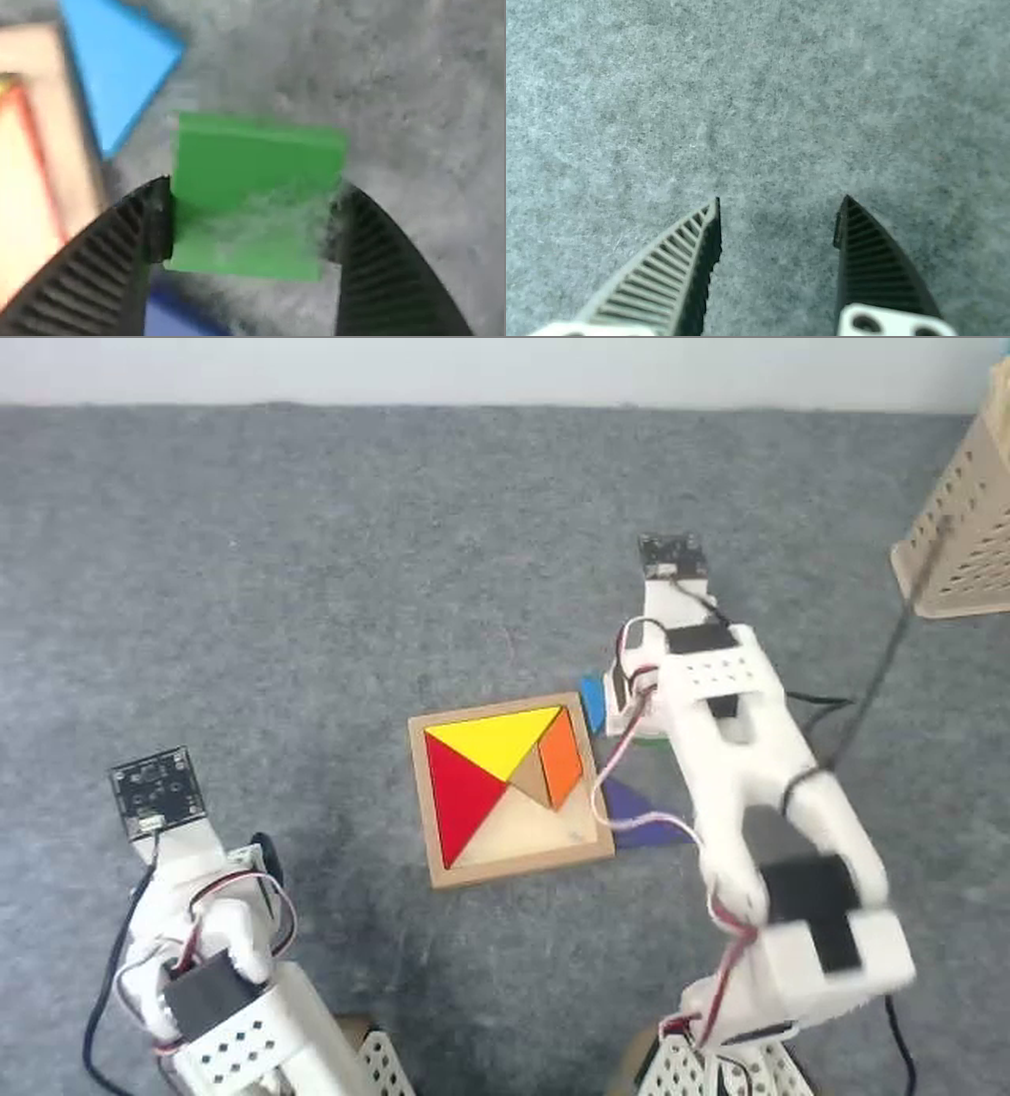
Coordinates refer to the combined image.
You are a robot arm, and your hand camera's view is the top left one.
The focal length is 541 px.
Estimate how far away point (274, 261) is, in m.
0.127
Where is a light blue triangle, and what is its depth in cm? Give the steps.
Position in the image: (118, 58)
Endpoints: (74, 62), (170, 32)
Size in the image = sqrt((170 - 74)^2 + (62 - 32)^2) = 101 px
Physical size ≈ 2.5 cm
Depth = focal length * physical size / size in the image = 541 * 2.5 / 101 = 13.4 cm
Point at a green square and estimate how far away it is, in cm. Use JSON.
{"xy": [255, 171], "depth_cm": 12.3}
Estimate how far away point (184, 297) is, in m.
0.160
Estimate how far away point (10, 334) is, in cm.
8.1
